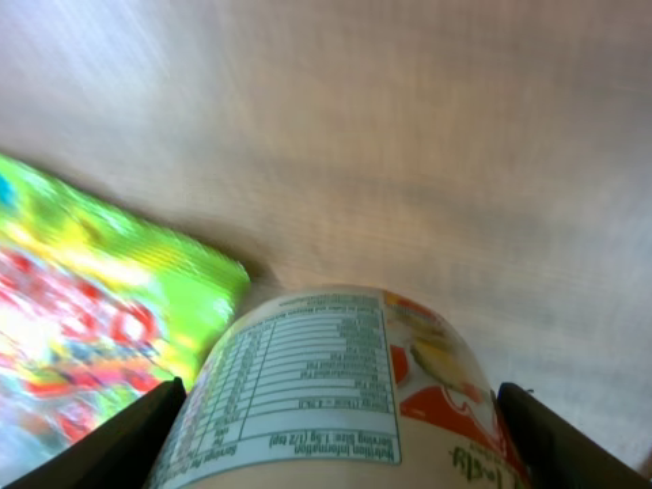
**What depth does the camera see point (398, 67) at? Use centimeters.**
15.8 centimeters

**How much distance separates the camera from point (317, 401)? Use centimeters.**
6.3 centimeters

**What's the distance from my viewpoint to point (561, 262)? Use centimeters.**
17.5 centimeters

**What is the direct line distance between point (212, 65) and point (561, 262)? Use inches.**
6.2 inches

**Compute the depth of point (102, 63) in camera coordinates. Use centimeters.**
16.7 centimeters

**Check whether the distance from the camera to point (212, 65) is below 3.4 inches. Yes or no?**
no

